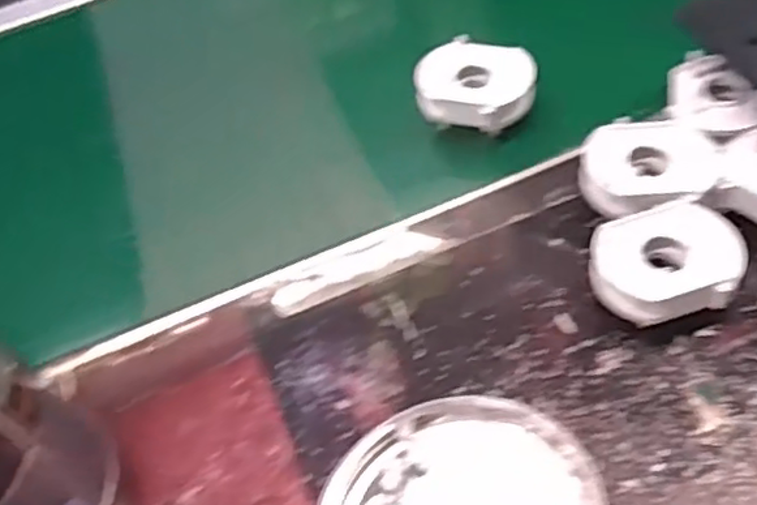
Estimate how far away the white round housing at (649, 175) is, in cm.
43.8
